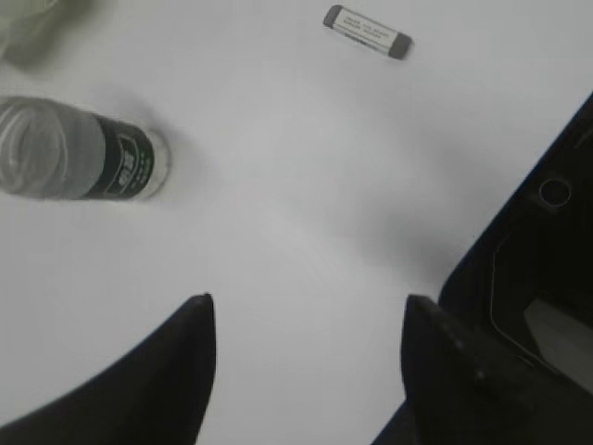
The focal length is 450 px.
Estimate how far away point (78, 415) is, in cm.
6.8
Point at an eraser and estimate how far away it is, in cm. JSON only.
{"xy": [363, 30], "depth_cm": 30.9}
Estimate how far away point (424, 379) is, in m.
0.100
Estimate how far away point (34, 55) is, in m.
0.389
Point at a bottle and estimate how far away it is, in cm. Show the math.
Pixel: (62, 152)
Opposite edges: (84, 197), (85, 112)
Apparent size = sqrt((85 - 84)^2 + (197 - 112)^2) = 85 px
Real size: about 5.3 cm
Distance = focal length * real size / apparent size = 450 * 5.3 / 85 = 28.1 cm
